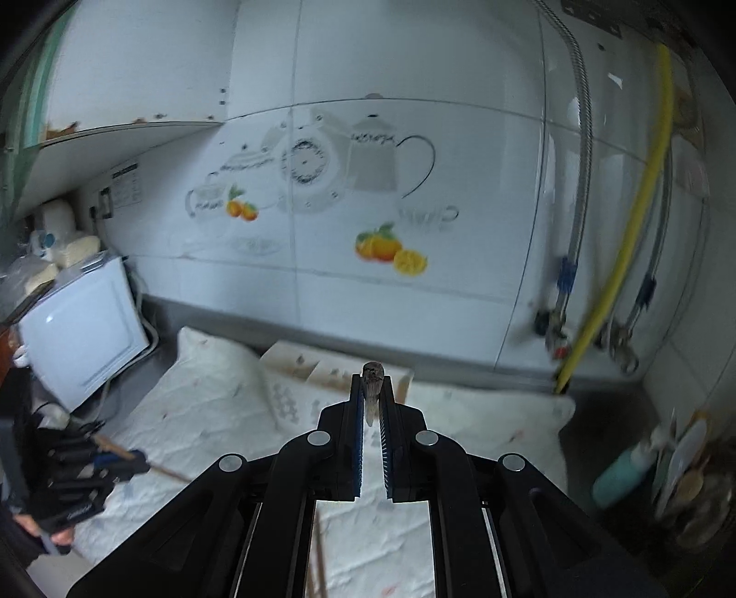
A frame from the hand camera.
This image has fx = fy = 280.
[request] Which object, pixel column 493, row 444 or pixel column 398, row 78, has more distance to the camera? Reply in plain English.
[reply] That's pixel column 493, row 444.
[request] Would you say pixel column 372, row 140 or pixel column 148, row 243 is farther from the camera? Reply in plain English.
[reply] Pixel column 148, row 243, it's more distant.
[request] What's the camera's distance to pixel column 389, row 79? Reply in plain English.
[reply] 10.3 inches.
[request] is pixel column 240, row 375 closer than 9 inches to the camera
[reply] no
[request] Quick check: how far is pixel column 493, row 444 from pixel column 372, row 140? Reply in plain English.
[reply] 19.0 inches or so.
[request] Can you tell if pixel column 313, row 467 is more than 5 inches away from the camera?
[reply] no
[request] distance from pixel column 313, row 467 to pixel column 240, row 375? Reply in plain English.
[reply] ~19.8 inches
